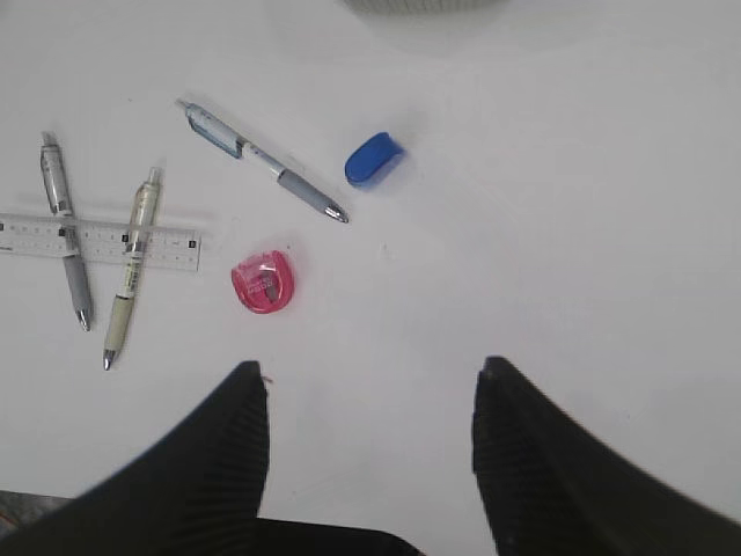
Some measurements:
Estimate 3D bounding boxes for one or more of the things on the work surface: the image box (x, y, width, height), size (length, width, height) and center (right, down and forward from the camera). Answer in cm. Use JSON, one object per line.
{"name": "blue eraser", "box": [345, 132, 59, 54], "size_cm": [3.7, 2.1, 3.5], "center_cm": [0.3, -7.4, 36.5]}
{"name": "red pencil sharpener", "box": [232, 250, 62, 64], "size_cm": [3.9, 3.9, 1.7], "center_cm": [-7.1, 0.3, 39.0]}

